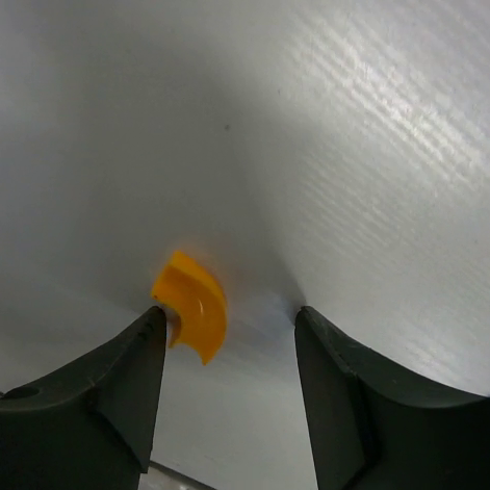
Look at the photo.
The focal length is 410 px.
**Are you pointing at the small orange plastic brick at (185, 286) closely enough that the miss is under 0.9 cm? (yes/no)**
no

